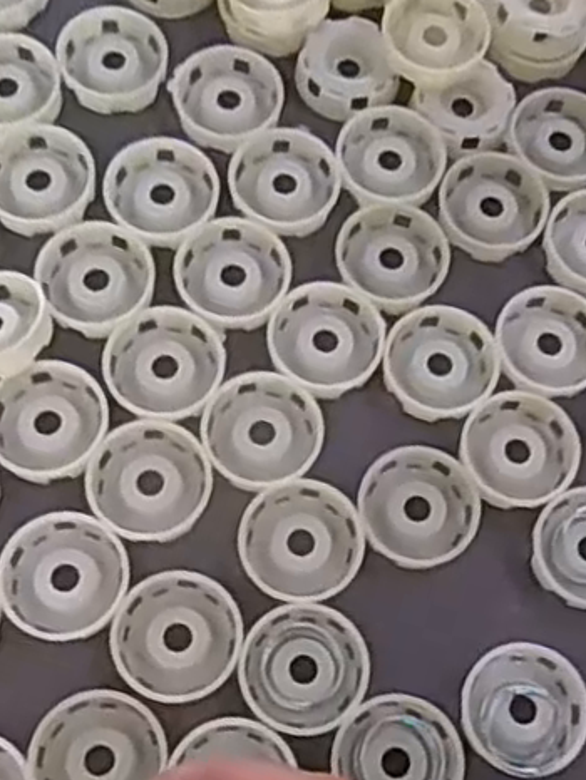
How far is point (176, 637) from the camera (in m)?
0.526
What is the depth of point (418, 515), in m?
0.550
